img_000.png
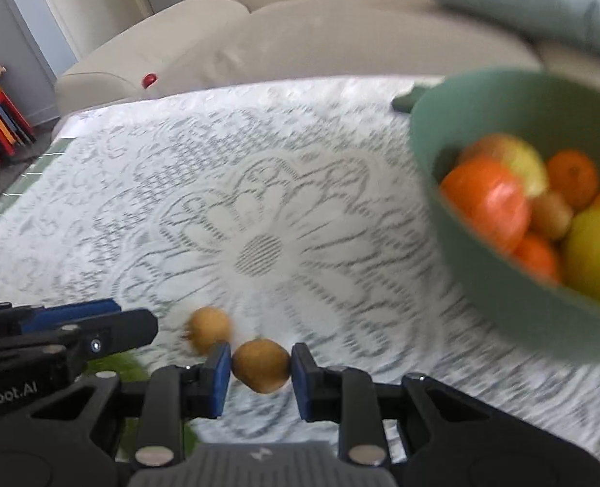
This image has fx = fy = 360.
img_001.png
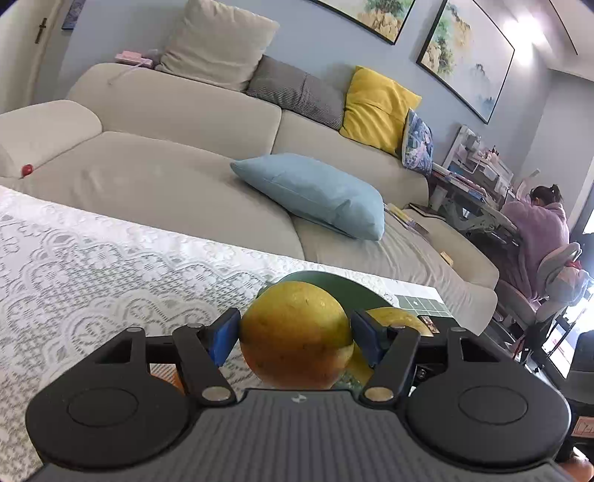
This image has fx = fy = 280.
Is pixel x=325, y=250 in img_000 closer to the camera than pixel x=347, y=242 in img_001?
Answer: yep
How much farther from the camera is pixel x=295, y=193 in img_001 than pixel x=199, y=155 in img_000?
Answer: 0.371 metres
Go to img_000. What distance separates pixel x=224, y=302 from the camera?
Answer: 0.222 metres
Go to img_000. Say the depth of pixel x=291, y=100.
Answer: 0.398 metres
